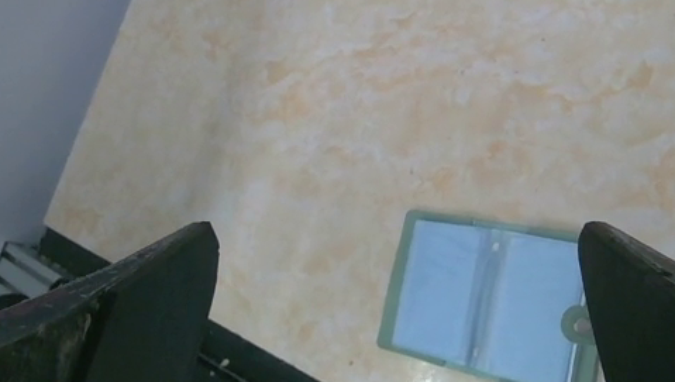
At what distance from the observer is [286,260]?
54.3 centimetres

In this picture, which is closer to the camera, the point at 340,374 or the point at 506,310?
the point at 506,310

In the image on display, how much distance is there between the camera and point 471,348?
409 mm

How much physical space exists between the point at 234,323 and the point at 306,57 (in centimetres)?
25.4

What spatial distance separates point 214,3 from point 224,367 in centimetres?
39.9

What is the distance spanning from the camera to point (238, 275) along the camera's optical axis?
1.887ft

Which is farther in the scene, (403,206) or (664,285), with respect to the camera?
(403,206)

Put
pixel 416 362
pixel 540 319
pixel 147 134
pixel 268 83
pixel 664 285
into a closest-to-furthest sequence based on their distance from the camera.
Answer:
pixel 664 285 → pixel 540 319 → pixel 416 362 → pixel 268 83 → pixel 147 134

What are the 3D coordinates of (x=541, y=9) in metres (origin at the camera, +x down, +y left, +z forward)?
(-0.138, -0.155, 0.440)

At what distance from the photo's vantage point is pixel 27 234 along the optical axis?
856mm

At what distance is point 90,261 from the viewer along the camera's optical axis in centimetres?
73.0

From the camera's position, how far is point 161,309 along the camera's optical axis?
0.120 metres

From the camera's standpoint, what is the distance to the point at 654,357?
0.100m

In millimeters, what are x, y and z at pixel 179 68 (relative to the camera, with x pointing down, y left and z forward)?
(-141, 179, 716)

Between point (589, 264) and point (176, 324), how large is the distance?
9.0 centimetres

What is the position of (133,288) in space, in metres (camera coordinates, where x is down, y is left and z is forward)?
(0.016, 0.034, 0.108)

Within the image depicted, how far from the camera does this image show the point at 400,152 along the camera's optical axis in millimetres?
493

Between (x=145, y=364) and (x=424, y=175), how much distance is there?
1.230ft

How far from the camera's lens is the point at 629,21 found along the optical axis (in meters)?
0.394

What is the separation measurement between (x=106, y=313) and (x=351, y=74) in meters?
0.467

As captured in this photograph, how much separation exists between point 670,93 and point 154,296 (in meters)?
0.362

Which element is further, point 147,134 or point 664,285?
point 147,134

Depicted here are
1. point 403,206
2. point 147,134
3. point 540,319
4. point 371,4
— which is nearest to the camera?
point 540,319
